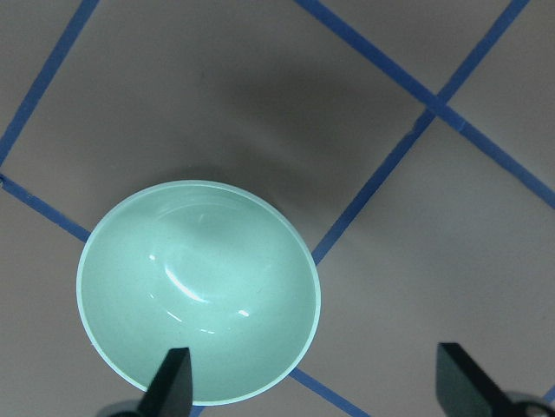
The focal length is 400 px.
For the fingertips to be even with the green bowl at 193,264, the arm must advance 136 millimeters.
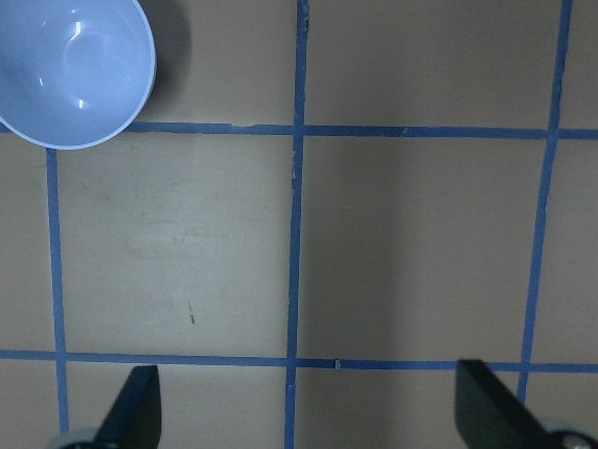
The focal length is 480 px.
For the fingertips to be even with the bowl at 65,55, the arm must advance 306 millimeters.
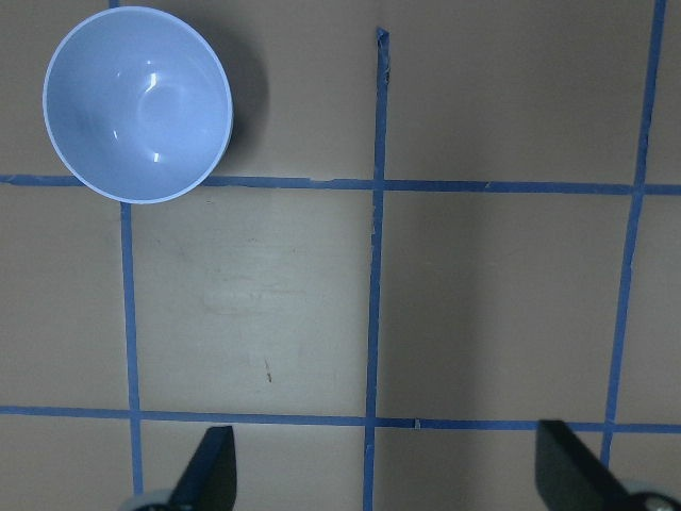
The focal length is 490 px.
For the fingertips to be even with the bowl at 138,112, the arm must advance 304 millimeters.
